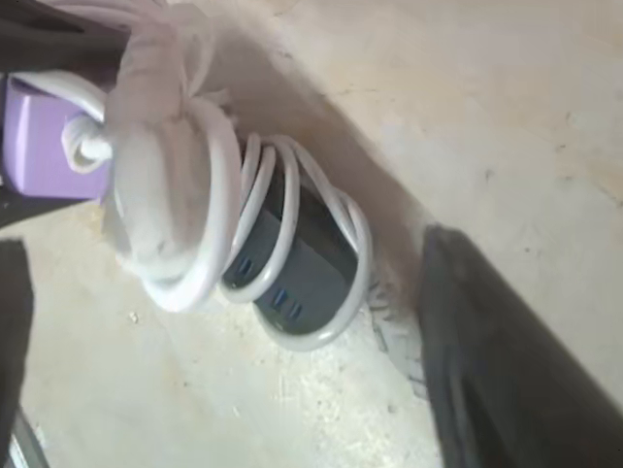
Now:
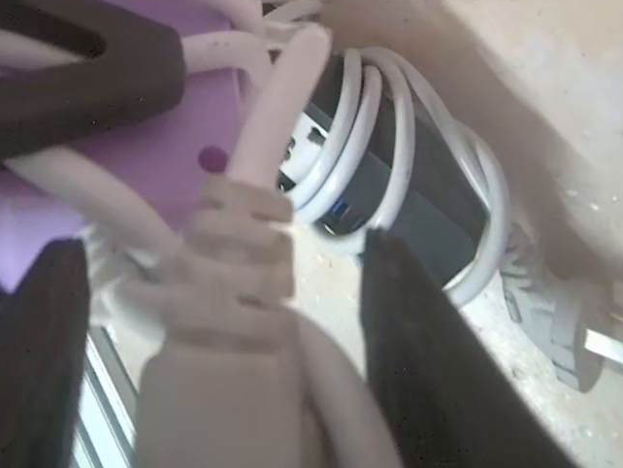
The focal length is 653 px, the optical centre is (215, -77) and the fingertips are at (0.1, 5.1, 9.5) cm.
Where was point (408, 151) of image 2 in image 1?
[293, 207]
